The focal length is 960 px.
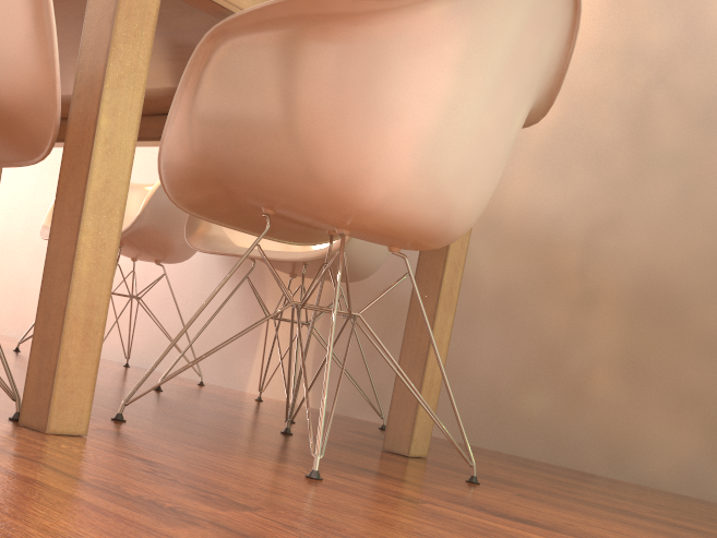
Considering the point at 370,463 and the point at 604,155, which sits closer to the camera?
the point at 370,463

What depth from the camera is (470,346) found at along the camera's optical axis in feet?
9.73

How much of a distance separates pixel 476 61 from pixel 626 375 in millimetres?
1329

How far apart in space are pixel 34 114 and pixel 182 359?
2355 mm

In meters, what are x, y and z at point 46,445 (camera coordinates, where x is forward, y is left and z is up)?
(1.26, 0.42, -0.24)

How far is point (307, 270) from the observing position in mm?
2807

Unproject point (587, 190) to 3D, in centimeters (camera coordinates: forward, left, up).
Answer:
(284, -64, 21)

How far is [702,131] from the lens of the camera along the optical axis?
2.68 meters

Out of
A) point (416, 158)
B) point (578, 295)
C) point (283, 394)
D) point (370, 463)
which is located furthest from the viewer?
point (283, 394)

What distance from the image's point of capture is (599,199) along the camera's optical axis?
2.81m

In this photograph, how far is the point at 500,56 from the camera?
1638 mm

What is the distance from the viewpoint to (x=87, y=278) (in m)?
1.41

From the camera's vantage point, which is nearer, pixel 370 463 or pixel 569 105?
pixel 370 463

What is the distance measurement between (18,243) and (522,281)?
8.88ft

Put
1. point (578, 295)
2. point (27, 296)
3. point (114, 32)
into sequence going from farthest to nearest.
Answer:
point (27, 296), point (578, 295), point (114, 32)

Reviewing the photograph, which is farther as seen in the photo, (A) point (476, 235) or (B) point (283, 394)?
(B) point (283, 394)

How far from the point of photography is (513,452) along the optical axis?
9.22 feet

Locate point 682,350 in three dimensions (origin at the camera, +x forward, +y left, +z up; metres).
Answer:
(2.59, -0.84, -0.22)

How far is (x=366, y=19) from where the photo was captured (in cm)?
154

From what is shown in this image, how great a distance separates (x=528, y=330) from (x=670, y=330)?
41 cm

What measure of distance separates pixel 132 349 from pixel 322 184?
2527 millimetres

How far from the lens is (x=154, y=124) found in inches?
112

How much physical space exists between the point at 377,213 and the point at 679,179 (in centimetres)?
134
